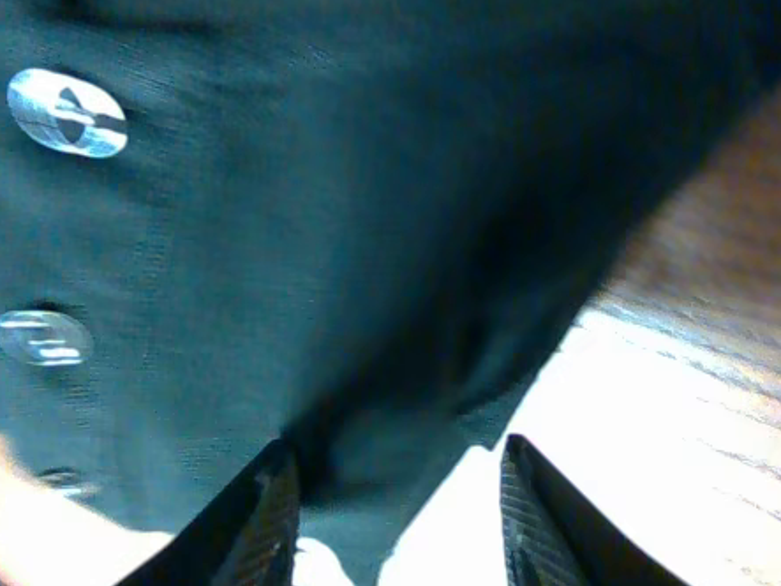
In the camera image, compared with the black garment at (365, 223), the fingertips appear lower.
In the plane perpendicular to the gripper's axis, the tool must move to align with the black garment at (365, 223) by 0.006 m left and 0.030 m up.
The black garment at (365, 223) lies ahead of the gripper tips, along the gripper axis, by 0.044 m.
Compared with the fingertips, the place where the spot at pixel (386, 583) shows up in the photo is lower.
